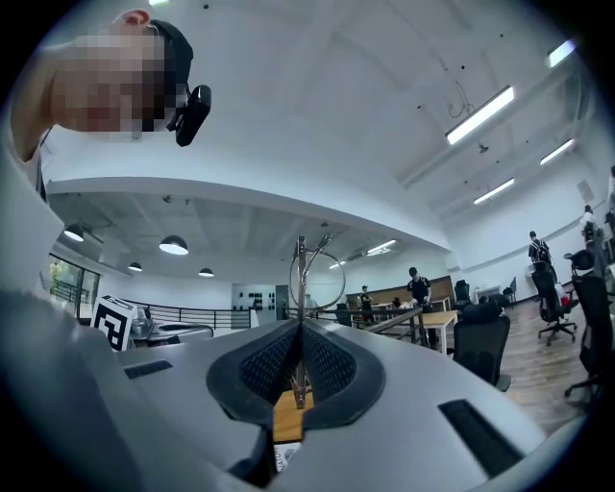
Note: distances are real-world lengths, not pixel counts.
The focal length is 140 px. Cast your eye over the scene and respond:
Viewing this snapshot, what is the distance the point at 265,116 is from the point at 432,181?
3.648 metres

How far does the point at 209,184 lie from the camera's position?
3.015 ft

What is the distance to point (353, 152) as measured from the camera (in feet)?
7.170

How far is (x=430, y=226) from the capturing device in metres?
2.861

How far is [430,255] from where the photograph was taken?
13.851ft

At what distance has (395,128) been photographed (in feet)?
5.732

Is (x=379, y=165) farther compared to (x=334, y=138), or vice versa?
(x=379, y=165)

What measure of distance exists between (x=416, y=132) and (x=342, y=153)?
1425 millimetres

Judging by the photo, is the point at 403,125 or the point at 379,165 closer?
the point at 403,125

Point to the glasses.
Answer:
[310,274]

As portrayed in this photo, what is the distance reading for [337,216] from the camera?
4.960 ft

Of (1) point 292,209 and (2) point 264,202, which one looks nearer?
(2) point 264,202

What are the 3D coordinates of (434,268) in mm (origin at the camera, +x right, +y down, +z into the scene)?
(4461, 765, 4047)

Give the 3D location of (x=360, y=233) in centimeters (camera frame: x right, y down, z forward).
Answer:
(186.1, -46.1, 476.2)

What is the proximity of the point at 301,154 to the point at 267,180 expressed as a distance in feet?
2.224

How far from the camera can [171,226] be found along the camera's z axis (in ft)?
11.651

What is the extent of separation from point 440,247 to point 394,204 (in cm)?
214.1

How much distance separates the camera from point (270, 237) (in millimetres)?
4828
